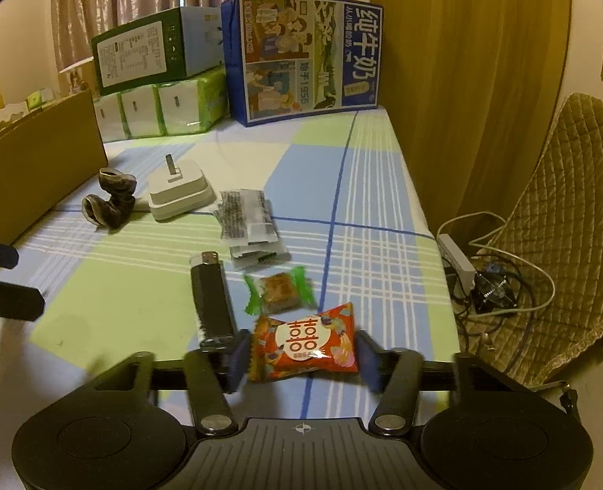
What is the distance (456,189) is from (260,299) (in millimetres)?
694

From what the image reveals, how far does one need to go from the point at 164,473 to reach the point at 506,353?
665 millimetres

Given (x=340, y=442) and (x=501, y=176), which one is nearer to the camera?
(x=340, y=442)

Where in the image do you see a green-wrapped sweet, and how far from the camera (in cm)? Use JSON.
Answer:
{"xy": [279, 294], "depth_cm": 18.1}

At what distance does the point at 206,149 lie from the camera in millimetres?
394

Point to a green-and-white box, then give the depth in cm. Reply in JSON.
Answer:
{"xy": [153, 51], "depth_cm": 35.6}

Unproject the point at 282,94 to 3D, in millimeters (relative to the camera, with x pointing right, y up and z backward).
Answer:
(-31, 251, -446)

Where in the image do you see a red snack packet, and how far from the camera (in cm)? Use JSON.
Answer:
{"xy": [305, 344], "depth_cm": 14.5}

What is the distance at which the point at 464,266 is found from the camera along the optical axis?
0.545 m

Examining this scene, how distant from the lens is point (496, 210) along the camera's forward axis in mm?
711

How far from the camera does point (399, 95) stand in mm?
566

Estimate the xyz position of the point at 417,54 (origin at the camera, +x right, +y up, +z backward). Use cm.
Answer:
(24.2, 40.7, -49.7)

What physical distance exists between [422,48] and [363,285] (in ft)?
1.866

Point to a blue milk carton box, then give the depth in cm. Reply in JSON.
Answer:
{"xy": [303, 59], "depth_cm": 42.2}

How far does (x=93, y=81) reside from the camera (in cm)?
41.3

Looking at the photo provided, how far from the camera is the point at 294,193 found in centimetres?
29.6

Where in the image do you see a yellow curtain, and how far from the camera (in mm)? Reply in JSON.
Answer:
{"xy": [462, 110], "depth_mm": 560}

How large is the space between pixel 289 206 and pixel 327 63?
331mm

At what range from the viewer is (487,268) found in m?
0.642

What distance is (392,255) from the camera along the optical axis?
22.8cm

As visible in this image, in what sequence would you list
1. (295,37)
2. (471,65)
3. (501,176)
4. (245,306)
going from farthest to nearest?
(501,176)
(471,65)
(295,37)
(245,306)

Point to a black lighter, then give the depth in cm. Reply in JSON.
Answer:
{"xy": [210, 296], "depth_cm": 18.1}

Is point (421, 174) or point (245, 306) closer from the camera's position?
point (245, 306)
